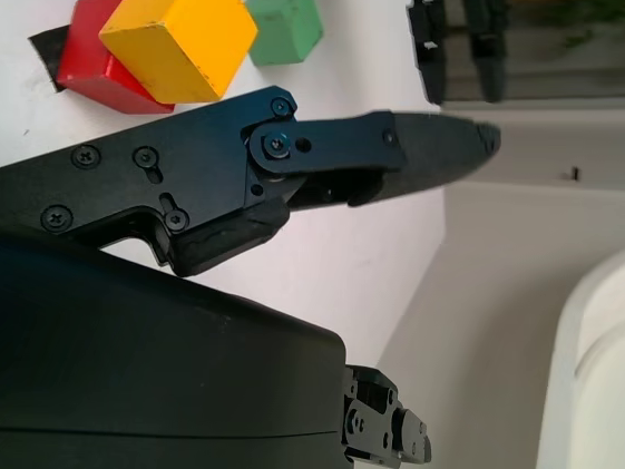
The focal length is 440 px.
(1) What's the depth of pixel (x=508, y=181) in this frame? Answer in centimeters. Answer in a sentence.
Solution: Seen from the camera, pixel (x=508, y=181) lies at a depth of 183.8 centimeters.
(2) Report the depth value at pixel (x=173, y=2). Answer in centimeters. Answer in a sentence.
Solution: The distance between the lens and pixel (x=173, y=2) is 18.5 centimeters.
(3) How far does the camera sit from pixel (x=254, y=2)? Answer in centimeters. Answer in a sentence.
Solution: Looking through the camera, pixel (x=254, y=2) is about 34.7 centimeters away.
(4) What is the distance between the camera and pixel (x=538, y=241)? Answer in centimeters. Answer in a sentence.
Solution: In this image, the depth of pixel (x=538, y=241) is roughly 144.9 centimeters.
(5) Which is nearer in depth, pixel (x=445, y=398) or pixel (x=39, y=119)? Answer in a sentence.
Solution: Looking at pixel (x=445, y=398) and pixel (x=39, y=119), the camera sits closer to pixel (x=39, y=119).
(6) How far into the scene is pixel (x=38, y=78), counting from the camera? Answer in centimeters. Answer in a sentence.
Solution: Pixel (x=38, y=78) appears at a camera distance of 23.2 centimeters.
